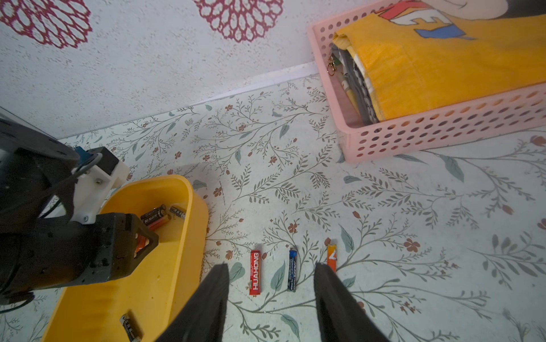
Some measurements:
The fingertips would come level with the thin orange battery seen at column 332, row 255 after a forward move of 98 mm.
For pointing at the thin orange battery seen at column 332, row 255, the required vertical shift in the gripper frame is down.
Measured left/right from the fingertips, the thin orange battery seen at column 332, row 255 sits 73 mm right.
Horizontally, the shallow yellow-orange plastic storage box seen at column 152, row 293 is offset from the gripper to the left.
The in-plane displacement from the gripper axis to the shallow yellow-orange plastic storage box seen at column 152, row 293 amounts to 171 mm left and 185 mm down.
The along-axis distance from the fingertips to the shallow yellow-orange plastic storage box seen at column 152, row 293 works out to 105 mm.
